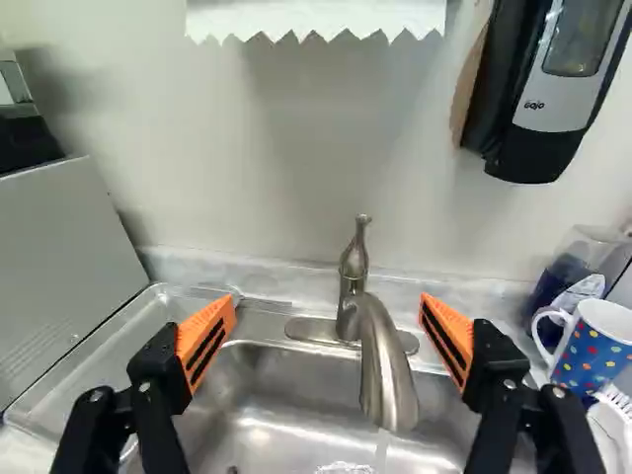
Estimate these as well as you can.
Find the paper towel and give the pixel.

column 316, row 15

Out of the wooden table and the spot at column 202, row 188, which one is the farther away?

Not in the image.

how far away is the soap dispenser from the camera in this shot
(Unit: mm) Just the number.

236

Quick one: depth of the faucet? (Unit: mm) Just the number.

207

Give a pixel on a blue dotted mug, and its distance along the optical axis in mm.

column 592, row 345, 308 mm

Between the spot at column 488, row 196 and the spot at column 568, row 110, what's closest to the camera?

spot at column 568, row 110

